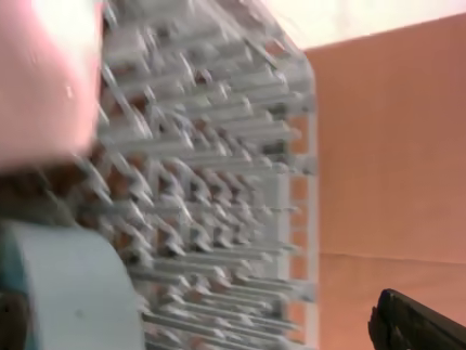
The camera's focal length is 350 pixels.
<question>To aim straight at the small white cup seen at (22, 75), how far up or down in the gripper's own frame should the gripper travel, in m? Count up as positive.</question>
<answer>0.056</answer>
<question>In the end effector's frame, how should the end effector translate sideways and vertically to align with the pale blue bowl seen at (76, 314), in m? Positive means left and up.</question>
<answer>0.047, -0.032</answer>
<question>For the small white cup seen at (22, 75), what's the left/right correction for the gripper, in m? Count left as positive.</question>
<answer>0.068</answer>
